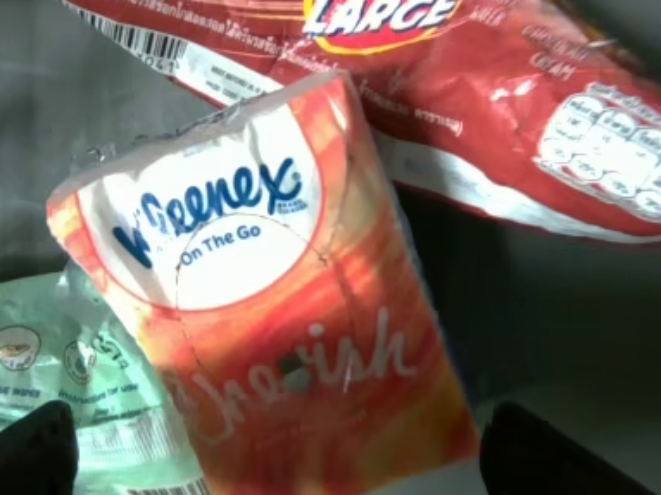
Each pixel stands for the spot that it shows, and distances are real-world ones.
<question>How far does point x=591, y=416 sit from point x=228, y=256? Roughly is fine.</question>
<answer>Approximately 9 cm.</answer>
<question>What's the distance to point x=228, y=256 from the camera position? Roughly is fine.</question>
<answer>I'd estimate 8 cm.</answer>
<question>Which sits closer to the camera, point x=625, y=164 or point x=591, y=416, in this frame?</question>
<answer>Closer: point x=625, y=164</answer>
<question>Quick one: depth of point x=123, y=169? Roughly is fine.</question>
<answer>Roughly 8 cm from the viewpoint.</answer>
<question>Find the distance between point x=546, y=197 and point x=123, y=169. Roughly is fine.</question>
<answer>Somewhere around 6 cm.</answer>
<question>How far away from the viewer does point x=546, y=197 sit? Roughly is fine.</question>
<answer>About 9 cm.</answer>
<question>How far is point x=206, y=159 from where the picture was taken? Roughly is fine.</question>
<answer>8 cm, roughly.</answer>
<question>Tell me how far into the scene point x=482, y=135 sits, measured from the camera. Roughly is fine.</question>
<answer>Estimated at 9 cm.</answer>
